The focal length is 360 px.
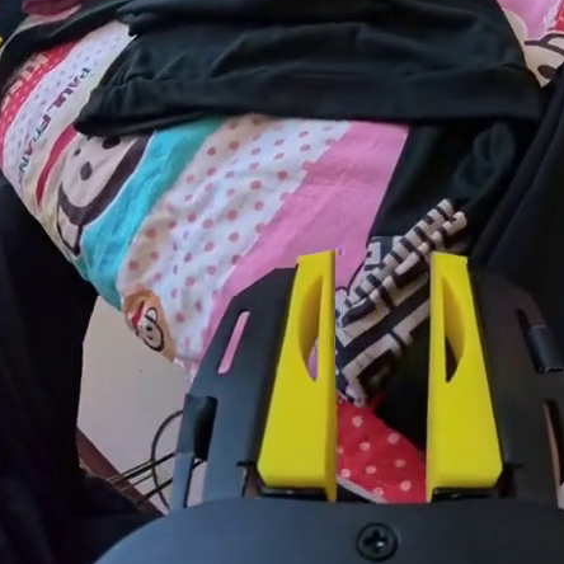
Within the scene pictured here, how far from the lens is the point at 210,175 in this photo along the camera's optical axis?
0.981ft

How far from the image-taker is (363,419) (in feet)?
0.72

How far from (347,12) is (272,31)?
0.08 m

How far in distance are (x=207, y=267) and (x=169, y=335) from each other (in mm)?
64

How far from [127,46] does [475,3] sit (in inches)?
15.14

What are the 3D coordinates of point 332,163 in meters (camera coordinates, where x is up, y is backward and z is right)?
(0.096, -0.278, 0.038)

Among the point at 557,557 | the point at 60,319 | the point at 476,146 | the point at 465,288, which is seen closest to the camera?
the point at 557,557

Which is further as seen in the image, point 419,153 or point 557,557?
point 419,153

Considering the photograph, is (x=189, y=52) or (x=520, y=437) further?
(x=189, y=52)

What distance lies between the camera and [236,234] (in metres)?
0.28

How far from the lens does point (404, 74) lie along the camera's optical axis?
0.26 m

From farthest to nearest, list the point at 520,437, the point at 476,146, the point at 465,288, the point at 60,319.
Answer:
the point at 60,319 > the point at 476,146 > the point at 465,288 > the point at 520,437

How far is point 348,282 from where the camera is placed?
236 millimetres

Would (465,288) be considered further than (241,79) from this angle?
No

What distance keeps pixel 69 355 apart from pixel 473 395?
0.54 m

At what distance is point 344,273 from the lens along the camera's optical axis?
9.55 inches

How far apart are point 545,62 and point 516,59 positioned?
0.07 metres

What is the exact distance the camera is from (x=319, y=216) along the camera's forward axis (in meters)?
0.27

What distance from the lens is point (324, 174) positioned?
277mm

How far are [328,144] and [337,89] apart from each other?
0.05 m

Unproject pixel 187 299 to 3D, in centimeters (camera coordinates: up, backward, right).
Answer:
(-1.3, -27.9, -7.4)

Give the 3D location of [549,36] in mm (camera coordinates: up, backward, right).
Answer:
(265, -246, 264)

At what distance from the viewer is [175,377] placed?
3.324 ft
